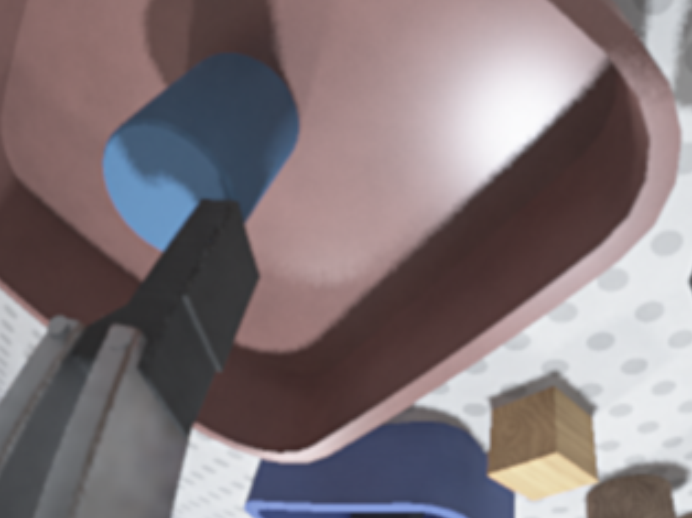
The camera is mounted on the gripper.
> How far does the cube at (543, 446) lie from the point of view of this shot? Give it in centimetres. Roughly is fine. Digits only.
21
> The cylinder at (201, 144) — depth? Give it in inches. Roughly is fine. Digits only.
5
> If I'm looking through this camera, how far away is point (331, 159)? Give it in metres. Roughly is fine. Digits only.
0.17
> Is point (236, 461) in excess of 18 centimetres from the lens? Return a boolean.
true
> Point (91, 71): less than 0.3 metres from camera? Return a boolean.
true
